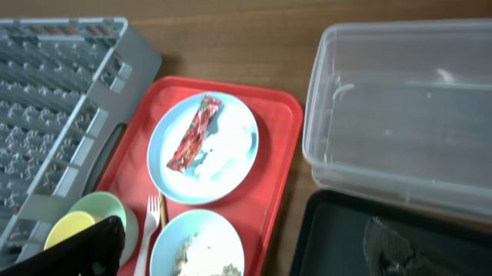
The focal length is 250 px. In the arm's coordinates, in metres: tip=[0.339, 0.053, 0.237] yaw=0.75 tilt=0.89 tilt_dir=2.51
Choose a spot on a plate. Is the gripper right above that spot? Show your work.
Plate: pixel (195, 187)
Going straight down, the gripper lands at: (290, 246)
Offset right in the image ~ -0.134 m
Offset up in the image ~ 0.082 m
Image right, in the arm's axes = (cos(yaw), sin(yaw)) = (cos(0.75), sin(0.75)) = (0.732, 0.682)
Image up, in the arm's axes = (-sin(yaw), cos(yaw)) = (-0.682, 0.732)
Move = offset right * image right + offset up * image up = -0.134 * (0.732, 0.682) + 0.082 * (-0.682, 0.732) = (-0.154, -0.031) m
Goal = tip + move = (0.339, 0.053) + (-0.154, -0.031) = (0.185, 0.022) m
Length of the move = sqrt((-0.154)**2 + (-0.031)**2) = 0.157 m
Lined up (within 0.02 m)? 0.157 >= 0.02, so no
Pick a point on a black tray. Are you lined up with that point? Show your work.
Black tray: pixel (328, 256)
Going straight down, the gripper lands at: (290, 246)
Offset right in the image ~ 0.046 m
Offset up in the image ~ -0.011 m
Image right, in the arm's axes = (cos(yaw), sin(yaw)) = (cos(0.75), sin(0.75)) = (0.732, 0.682)
Image up, in the arm's axes = (-sin(yaw), cos(yaw)) = (-0.682, 0.732)
Move = offset right * image right + offset up * image up = 0.046 * (0.732, 0.682) + (-0.011) * (-0.682, 0.732) = (0.041, 0.023) m
Goal = tip + move = (0.339, 0.053) + (0.041, 0.023) = (0.380, 0.076) m
Length of the move = sqrt(0.041**2 + 0.023**2) = 0.047 m
Lined up (within 0.02 m)? 0.047 >= 0.02, so no
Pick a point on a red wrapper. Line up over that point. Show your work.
Red wrapper: pixel (192, 141)
Going straight down, the gripper lands at: (290, 246)
Offset right in the image ~ -0.137 m
Offset up in the image ~ 0.151 m
Image right, in the arm's axes = (cos(yaw), sin(yaw)) = (cos(0.75), sin(0.75)) = (0.732, 0.682)
Image up, in the arm's axes = (-sin(yaw), cos(yaw)) = (-0.682, 0.732)
Move = offset right * image right + offset up * image up = -0.137 * (0.732, 0.682) + 0.151 * (-0.682, 0.732) = (-0.203, 0.017) m
Goal = tip + move = (0.339, 0.053) + (-0.203, 0.017) = (0.136, 0.070) m
Length of the move = sqrt((-0.203)**2 + 0.017**2) = 0.204 m
Lined up to begin with (within 0.02 m)? 0.204 >= 0.02, so no
